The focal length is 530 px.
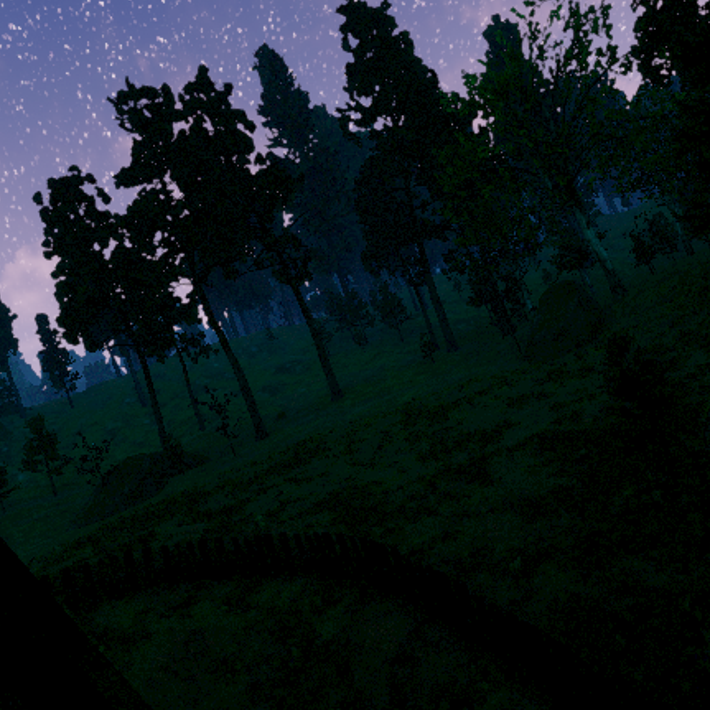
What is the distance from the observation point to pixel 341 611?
42.5 ft

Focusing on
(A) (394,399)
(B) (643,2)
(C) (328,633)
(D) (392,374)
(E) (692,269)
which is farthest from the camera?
(D) (392,374)

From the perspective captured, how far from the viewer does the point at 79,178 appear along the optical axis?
49.9 m

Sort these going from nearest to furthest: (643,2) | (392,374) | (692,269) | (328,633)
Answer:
(328,633) < (643,2) < (692,269) < (392,374)

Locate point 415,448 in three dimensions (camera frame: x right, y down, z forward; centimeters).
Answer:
(312, 475, 2680)

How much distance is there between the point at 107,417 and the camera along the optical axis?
263ft

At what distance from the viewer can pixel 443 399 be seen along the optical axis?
1403 inches

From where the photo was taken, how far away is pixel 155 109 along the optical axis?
51.2 m

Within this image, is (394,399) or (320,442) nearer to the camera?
(320,442)

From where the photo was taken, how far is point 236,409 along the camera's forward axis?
7106 centimetres

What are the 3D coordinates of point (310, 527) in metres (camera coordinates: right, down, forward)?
(-1.53, 6.03, 18.59)

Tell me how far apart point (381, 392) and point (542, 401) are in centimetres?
2711

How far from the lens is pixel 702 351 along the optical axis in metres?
23.9

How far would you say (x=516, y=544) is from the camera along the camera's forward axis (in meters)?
12.1

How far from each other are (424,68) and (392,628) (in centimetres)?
6343

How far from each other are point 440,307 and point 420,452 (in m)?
40.4

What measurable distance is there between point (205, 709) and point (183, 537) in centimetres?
806

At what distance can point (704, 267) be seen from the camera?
34462 millimetres

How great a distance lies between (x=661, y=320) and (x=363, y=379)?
1349 inches

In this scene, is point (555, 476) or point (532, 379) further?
point (532, 379)

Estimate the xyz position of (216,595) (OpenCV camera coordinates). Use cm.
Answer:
(-405, 707, 1580)

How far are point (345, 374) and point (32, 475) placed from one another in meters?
41.0

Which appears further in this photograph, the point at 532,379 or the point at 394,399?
the point at 394,399
